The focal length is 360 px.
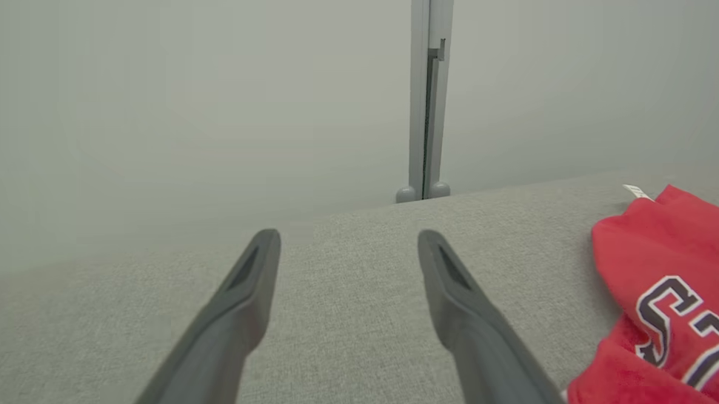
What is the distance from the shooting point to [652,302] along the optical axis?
0.198 metres

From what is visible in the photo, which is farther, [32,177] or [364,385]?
[32,177]

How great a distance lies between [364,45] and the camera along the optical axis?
0.580 meters

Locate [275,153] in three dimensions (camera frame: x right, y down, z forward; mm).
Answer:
(-144, -83, 630)

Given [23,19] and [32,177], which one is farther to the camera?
[32,177]

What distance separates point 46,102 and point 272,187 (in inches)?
14.01

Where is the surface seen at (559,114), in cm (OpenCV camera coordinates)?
(38.5, -16.9, 70.0)

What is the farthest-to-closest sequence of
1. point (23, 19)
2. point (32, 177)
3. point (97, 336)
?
1. point (32, 177)
2. point (23, 19)
3. point (97, 336)

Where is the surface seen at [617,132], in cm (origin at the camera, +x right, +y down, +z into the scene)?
(53.1, -14.3, 74.2)

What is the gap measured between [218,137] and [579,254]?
0.535 m

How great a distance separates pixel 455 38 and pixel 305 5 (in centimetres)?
24.5

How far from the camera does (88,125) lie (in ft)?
1.818

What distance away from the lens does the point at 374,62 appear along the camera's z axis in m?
0.595

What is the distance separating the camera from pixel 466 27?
1.957 feet

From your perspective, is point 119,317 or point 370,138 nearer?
point 119,317

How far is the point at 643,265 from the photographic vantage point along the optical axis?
0.233 metres

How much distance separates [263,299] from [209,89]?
0.560 metres

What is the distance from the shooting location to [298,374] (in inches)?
8.20

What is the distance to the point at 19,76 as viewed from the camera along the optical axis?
0.508 m

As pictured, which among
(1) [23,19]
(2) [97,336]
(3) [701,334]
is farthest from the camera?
(1) [23,19]

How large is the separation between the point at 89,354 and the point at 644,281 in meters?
0.360

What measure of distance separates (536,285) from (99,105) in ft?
2.062

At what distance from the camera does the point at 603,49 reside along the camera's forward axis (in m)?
0.654
